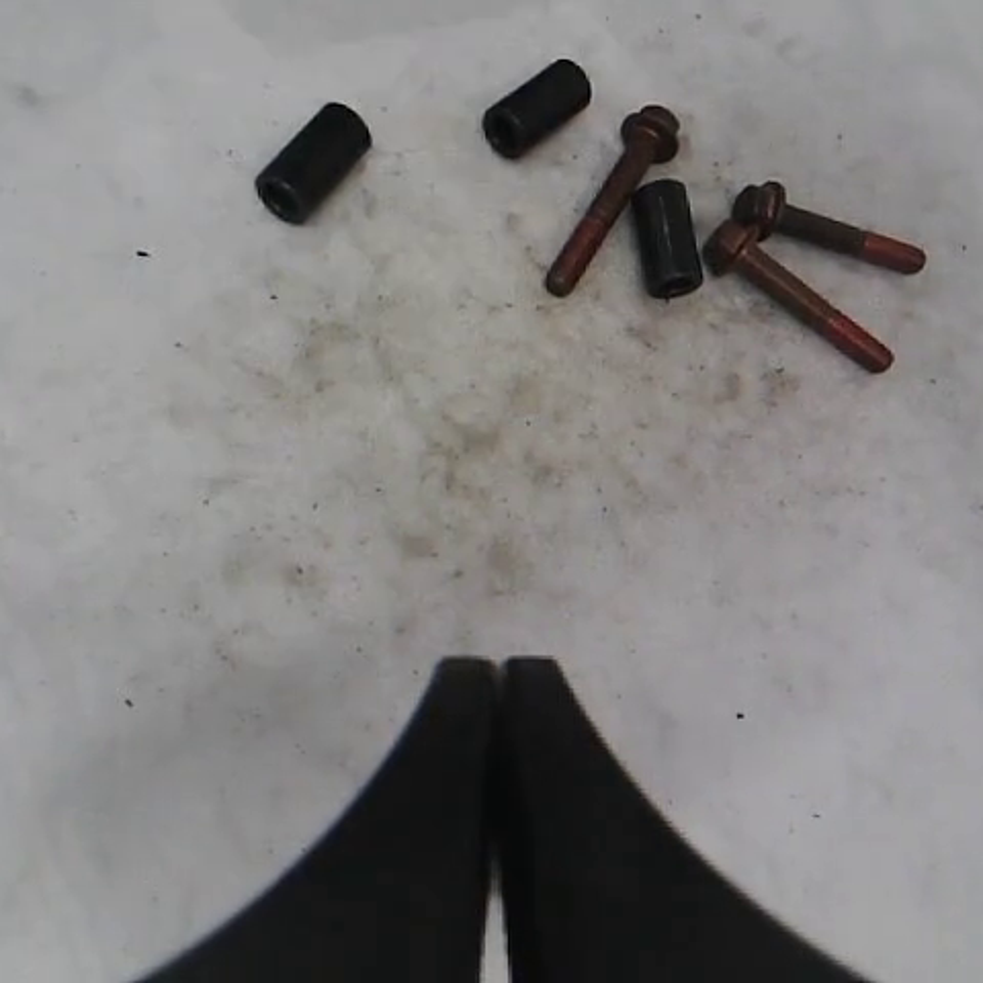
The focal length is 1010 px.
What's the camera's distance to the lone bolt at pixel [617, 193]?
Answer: approx. 32.2cm
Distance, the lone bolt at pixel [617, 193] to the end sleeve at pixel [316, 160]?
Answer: approx. 9.7cm
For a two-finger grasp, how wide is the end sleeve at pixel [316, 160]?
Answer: approx. 1.7cm
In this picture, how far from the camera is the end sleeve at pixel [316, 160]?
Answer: approx. 28.6cm
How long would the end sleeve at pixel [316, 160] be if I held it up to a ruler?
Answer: approx. 3.8cm
